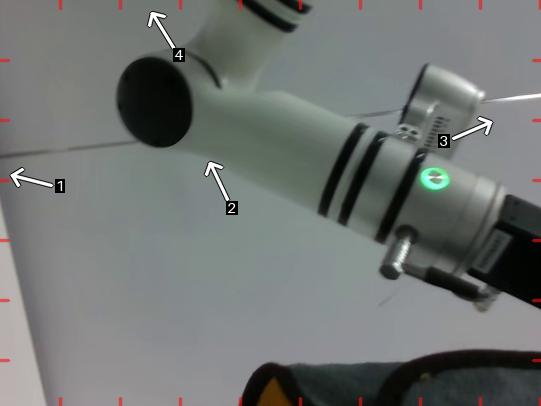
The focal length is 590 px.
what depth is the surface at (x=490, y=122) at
About 26.8 inches

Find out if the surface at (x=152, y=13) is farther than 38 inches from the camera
No

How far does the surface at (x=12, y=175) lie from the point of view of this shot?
About 24.3 inches

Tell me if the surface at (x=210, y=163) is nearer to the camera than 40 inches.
Yes

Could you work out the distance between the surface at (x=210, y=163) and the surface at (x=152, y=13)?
About 6.6 inches

